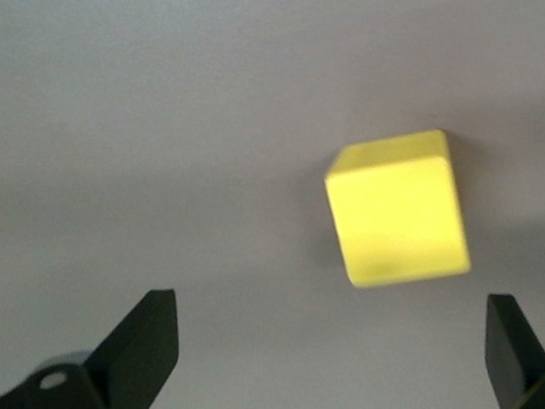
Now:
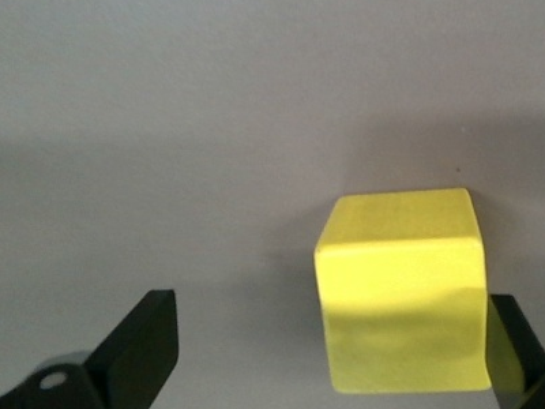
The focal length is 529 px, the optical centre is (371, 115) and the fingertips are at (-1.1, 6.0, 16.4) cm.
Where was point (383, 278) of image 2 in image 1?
[379, 194]
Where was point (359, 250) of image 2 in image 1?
[360, 173]
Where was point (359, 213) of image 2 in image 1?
[358, 155]
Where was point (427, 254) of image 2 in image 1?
[410, 173]
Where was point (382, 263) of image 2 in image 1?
[377, 183]
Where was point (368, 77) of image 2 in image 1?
[355, 50]
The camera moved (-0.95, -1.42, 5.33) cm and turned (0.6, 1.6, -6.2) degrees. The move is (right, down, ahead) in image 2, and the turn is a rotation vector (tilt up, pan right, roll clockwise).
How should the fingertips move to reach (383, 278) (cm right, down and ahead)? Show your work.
Same point in image 1: (379, 194)
Lens distortion: small
With the camera's turn undone = (379, 194) rotated by (-0.6, -1.6, 6.2) degrees = (355, 199)
Shift in y = 199 - 278 = -79 px
Pixels from centre = 199 - 115 = 84 px
Depth = (focal length * move down - pixels from centre * move ahead) / shift = (529 * (-1.42) - 84 * 5.33) / (-79) = (-751.18 - 447.72) / (-79) = -1198.9 / (-79) = 15.2 cm
Right of the camera = (x - centre x) * depth / focal length = (383 - 371) * 15.2 / 529 = 0.3 cm
Down from the camera = (y - centre y) * depth / focal length = (278 - 115) * 15.2 / 529 = 4.7 cm
From the fingertips = (right, down, depth) - fingertips = (0.3, 4.7, 15.2) - (-1.1, 6.0, 16.4) = (1.4, -1.3, -1.2) cm
Between the fingers? maybe
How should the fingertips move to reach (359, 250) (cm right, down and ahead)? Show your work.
Same point in image 1: (360, 173)
Lens distortion: small
With the camera's turn undone = (360, 173) rotated by (-0.6, -1.6, 6.2) degrees = (339, 176)
Shift in y = 176 - 250 = -74 px
Pixels from centre = 176 - 115 = 61 px
Depth = (focal length * move down - pixels from centre * move ahead) / shift = (529 * (-1.42) - 61 * 5.33) / (-74) = (-751.18 - 325.13) / (-74) = -1076.31 / (-74) = 14.5 cm
Right of the camera = (x - centre x) * depth / focal length = (359 - 371) * 14.5 / 529 = -0.3 cm
Down from the camera = (y - centre y) * depth / focal length = (250 - 115) * 14.5 / 529 = 3.7 cm
From the fingertips = (right, down, depth) - fingertips = (-0.3, 3.7, 14.5) - (-1.1, 6.0, 16.4) = (0.8, -2.3, -1.9) cm
Between the fingers? no
